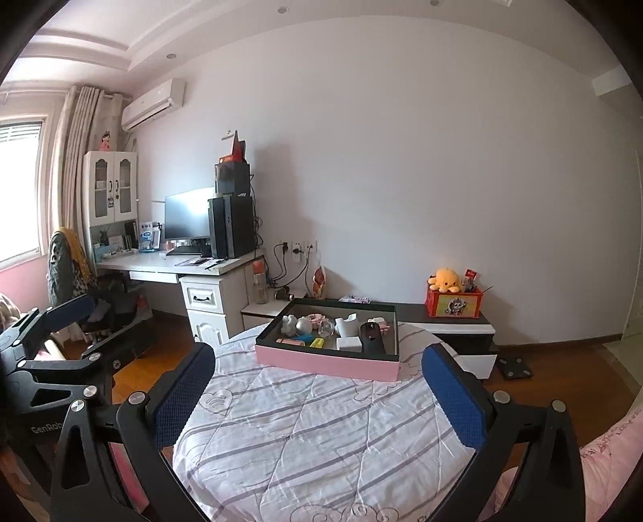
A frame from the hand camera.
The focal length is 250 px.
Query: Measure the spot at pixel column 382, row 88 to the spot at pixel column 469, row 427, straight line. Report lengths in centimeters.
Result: About 174.9 cm.
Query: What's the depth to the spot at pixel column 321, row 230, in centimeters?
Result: About 156.2 cm.
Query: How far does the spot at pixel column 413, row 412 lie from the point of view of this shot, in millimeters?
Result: About 328 mm.
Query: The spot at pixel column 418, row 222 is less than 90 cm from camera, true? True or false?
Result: False.
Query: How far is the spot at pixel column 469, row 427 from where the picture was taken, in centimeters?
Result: About 6.6 cm.
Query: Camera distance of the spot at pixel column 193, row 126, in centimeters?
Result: About 159.4 cm.
